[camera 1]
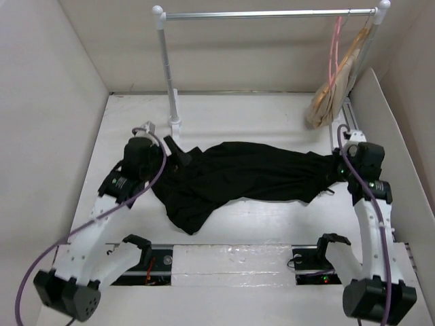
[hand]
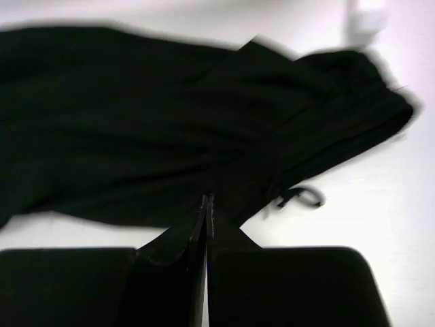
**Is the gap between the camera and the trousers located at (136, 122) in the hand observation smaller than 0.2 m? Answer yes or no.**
No.

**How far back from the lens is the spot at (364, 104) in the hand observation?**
About 0.262 m.

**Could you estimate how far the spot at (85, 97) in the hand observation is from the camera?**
About 0.334 m.

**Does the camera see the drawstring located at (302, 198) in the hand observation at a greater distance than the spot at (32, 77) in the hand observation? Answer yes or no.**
No.

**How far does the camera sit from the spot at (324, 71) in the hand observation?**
About 0.274 m.

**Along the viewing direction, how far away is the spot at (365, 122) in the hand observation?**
About 0.261 m.

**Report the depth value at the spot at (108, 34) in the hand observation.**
About 0.335 m.

